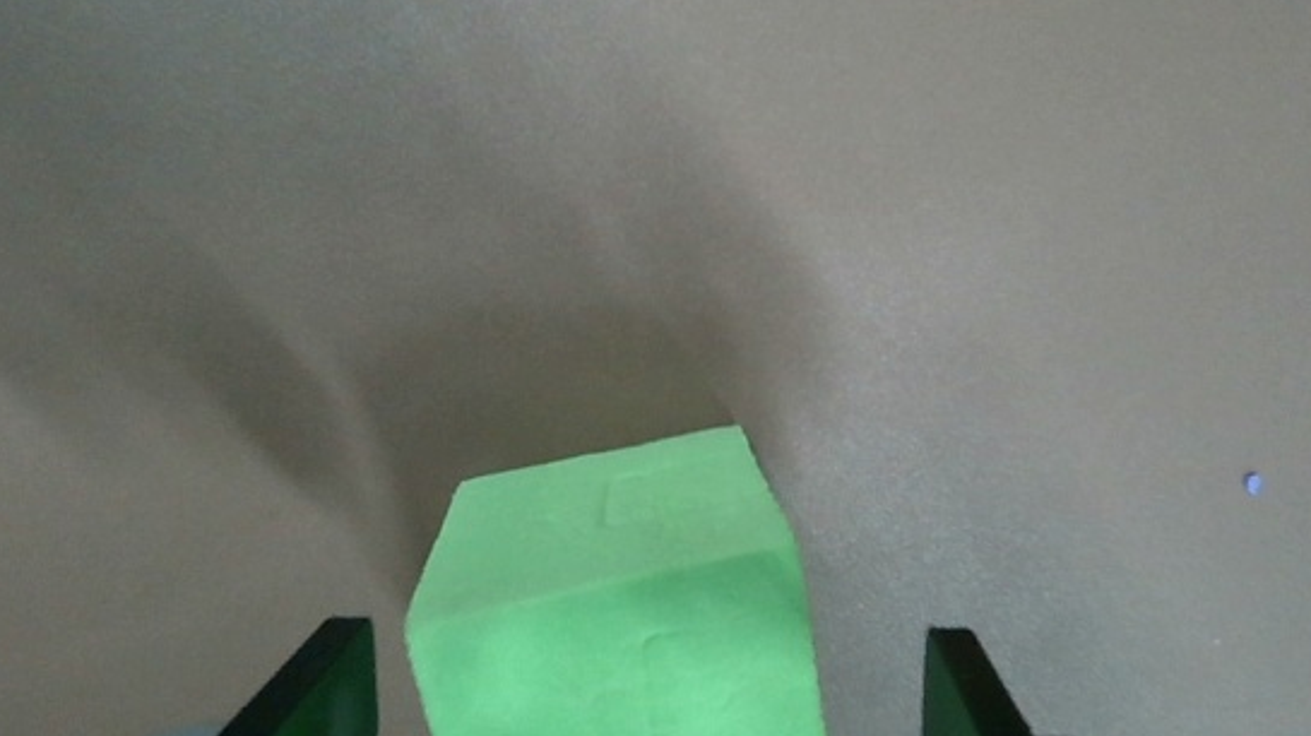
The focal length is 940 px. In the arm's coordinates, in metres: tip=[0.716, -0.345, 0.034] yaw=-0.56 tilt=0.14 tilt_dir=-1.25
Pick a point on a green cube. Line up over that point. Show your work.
Green cube: at (619, 686)
Where the gripper would land: (651, 675)
Offset right in the picture ≈ -0.006 m
Offset up in the picture ≈ 0.011 m
Picture right, in the arm's axes = (cos(yaw), sin(yaw)) = (cos(-0.56), sin(-0.56)) = (0.847, -0.531)
Picture up, in the arm's axes = (-sin(yaw), cos(yaw)) = (0.531, 0.847)
Move = offset right · picture right + offset up · picture up = -0.006 · (0.847, -0.531) + 0.011 · (0.531, 0.847) = (0.001, 0.013) m
New position = tip + move = (0.716, -0.345) + (0.001, 0.013) = (0.717, -0.332) m
Length of the move = √(0.001² + 0.013²) = 0.013 m
Already lined up (within 0.02 m)? 0.013 < 0.02, so yes
